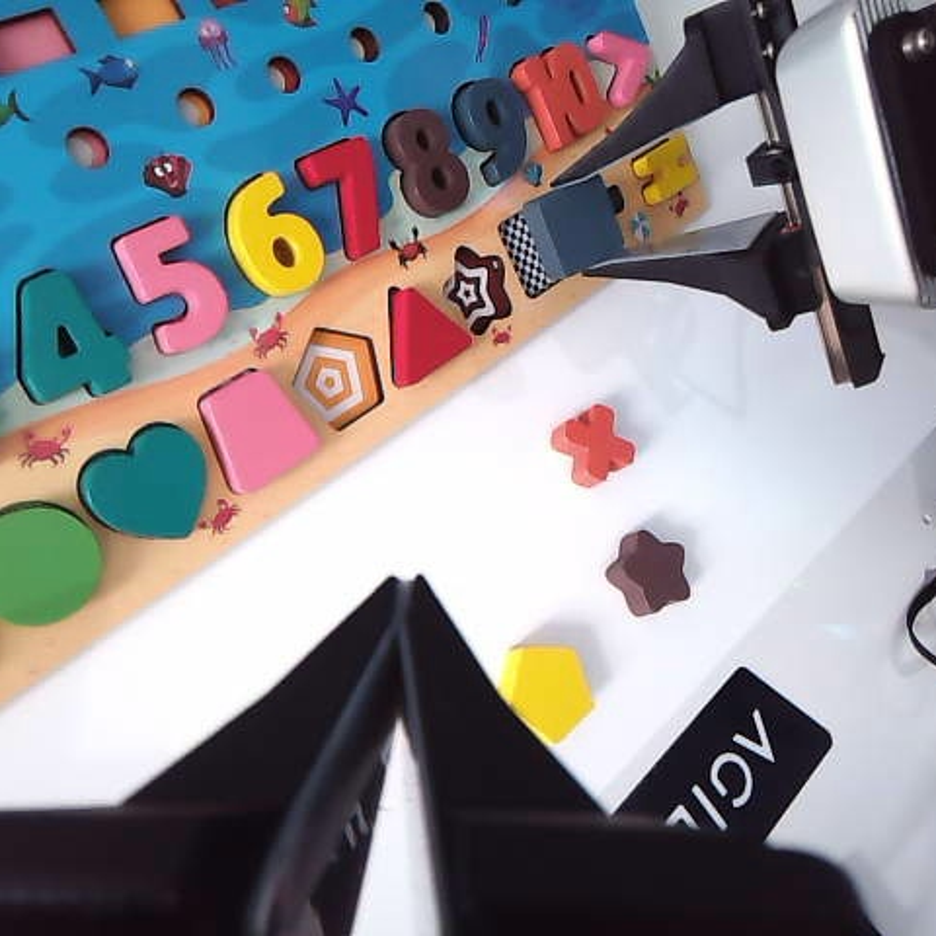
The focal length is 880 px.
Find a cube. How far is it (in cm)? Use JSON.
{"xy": [582, 227], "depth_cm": 34.0}
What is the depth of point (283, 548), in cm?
29.8
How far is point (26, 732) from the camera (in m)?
0.252
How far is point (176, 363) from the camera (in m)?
0.280
